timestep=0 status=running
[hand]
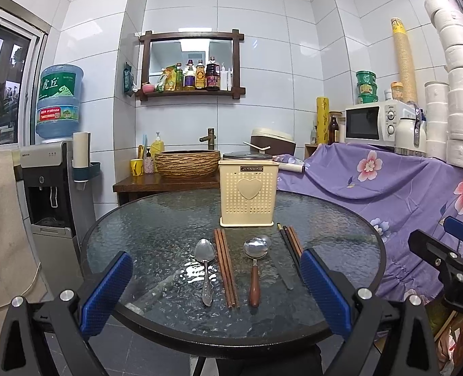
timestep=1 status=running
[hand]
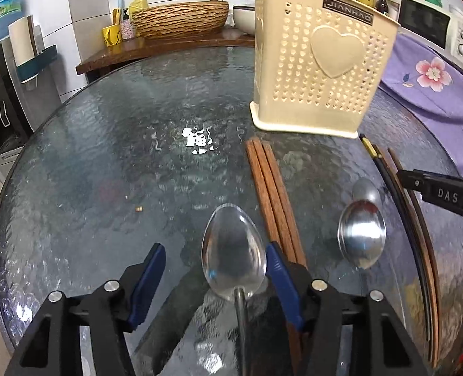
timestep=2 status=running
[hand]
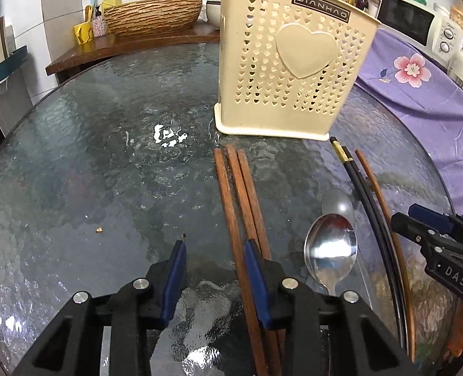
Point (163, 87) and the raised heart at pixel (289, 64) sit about 19.6 cm from each other.
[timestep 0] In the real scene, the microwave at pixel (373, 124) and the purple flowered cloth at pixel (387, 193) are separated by 44.8 cm, point to point.
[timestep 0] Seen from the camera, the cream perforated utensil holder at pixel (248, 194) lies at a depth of 49.1 cm.
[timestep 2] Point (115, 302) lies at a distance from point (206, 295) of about 6.6 cm.
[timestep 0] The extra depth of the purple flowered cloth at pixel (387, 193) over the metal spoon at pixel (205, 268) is 37.6 cm.
